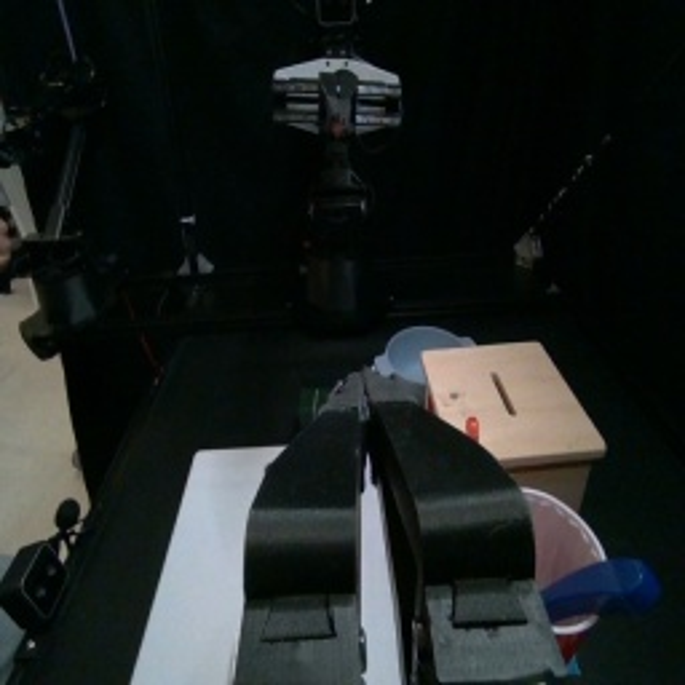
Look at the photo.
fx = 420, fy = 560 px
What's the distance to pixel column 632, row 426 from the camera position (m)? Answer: 0.629
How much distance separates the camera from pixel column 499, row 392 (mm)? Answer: 510
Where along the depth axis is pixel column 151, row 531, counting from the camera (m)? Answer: 0.503
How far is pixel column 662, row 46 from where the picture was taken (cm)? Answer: 63.1
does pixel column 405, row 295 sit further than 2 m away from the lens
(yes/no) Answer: no
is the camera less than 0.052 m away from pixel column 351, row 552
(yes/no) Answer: no
